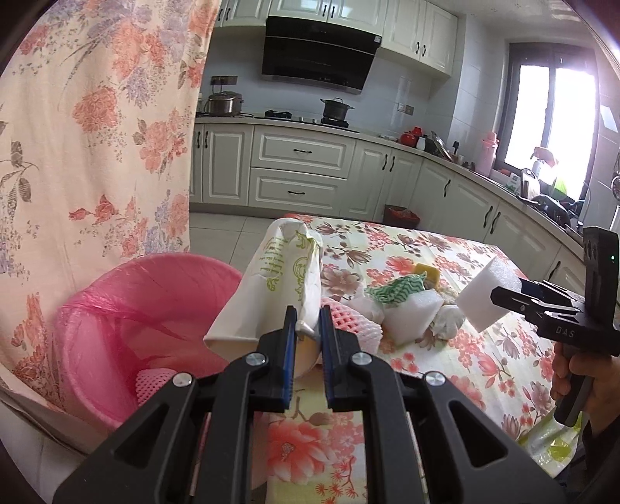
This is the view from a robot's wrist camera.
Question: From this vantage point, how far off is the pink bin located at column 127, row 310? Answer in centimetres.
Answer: I'd say 25.8 cm.

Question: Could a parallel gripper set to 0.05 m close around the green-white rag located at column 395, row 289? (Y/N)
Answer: Y

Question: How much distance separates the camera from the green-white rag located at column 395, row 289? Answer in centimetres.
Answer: Roughly 31.8 cm.

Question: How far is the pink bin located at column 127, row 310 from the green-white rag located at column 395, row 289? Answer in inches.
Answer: approx 15.0 in

